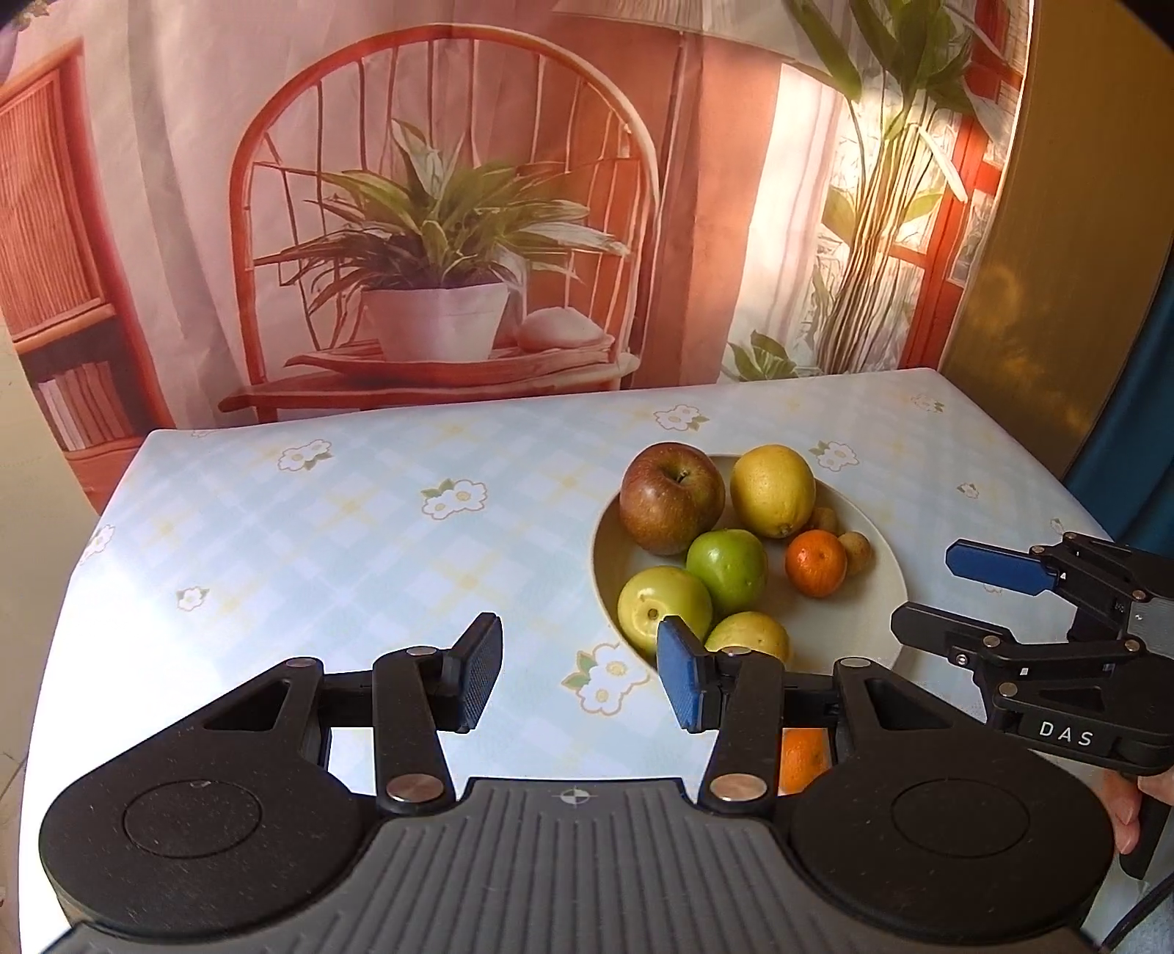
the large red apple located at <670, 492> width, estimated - 6.4 cm
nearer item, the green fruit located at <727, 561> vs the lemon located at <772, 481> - The green fruit
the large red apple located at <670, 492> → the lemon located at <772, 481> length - 7.1 cm
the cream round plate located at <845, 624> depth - 29.6 cm
